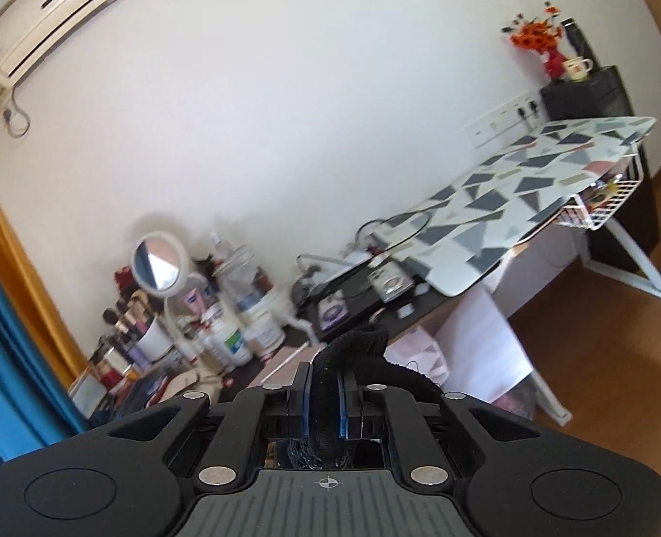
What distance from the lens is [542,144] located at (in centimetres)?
104.3

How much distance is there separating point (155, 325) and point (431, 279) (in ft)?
2.67

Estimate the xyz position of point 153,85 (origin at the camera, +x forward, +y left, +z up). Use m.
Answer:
(1.014, 0.596, 0.632)

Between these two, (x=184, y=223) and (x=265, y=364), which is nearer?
(x=265, y=364)

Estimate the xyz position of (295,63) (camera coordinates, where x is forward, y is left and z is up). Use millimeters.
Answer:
(1065, 110, 683)

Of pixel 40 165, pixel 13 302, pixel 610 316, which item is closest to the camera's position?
pixel 13 302

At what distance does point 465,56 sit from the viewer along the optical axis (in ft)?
3.69

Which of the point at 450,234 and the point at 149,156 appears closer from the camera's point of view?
the point at 450,234

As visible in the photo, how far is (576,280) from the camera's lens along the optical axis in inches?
56.33

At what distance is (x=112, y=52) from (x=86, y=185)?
503 millimetres

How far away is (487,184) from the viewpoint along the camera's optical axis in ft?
3.42

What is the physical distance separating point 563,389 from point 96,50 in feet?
6.87

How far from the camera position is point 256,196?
3.802 ft

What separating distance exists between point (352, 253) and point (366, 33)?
78.3 centimetres

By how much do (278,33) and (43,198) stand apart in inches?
41.36

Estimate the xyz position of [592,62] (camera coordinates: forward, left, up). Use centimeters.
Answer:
(96.7, -104.0, 82.6)

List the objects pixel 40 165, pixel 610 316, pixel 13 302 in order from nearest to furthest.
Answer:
pixel 13 302 → pixel 40 165 → pixel 610 316

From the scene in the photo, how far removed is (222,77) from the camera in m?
1.04

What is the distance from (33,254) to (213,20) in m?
1.11

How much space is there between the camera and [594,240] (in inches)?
54.87

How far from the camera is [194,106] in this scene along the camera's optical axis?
1.05 metres

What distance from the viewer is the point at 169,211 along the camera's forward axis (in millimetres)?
1126

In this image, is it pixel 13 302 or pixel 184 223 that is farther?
pixel 184 223
